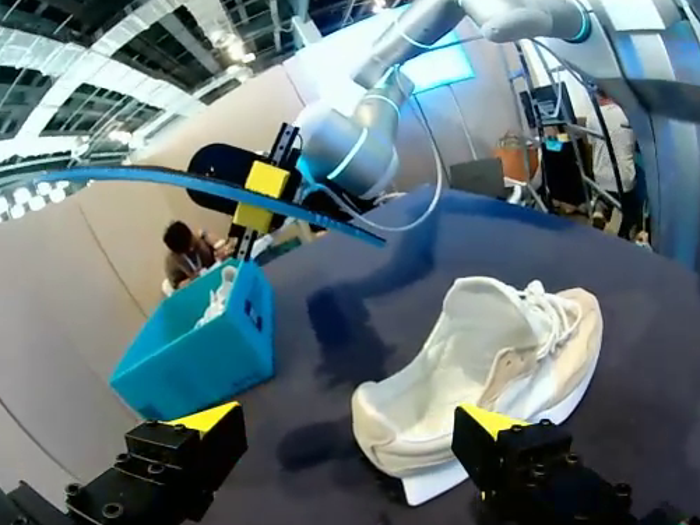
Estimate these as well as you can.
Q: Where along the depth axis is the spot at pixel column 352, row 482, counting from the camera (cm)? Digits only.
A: 23.4
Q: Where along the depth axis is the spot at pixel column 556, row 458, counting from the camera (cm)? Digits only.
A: 5.4
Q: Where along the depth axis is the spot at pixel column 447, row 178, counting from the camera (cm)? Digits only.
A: 223.4
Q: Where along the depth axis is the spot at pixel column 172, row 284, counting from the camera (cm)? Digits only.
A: 205.8
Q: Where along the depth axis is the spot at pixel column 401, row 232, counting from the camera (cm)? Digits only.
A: 78.0
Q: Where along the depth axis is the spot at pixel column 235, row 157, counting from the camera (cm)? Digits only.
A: 25.9
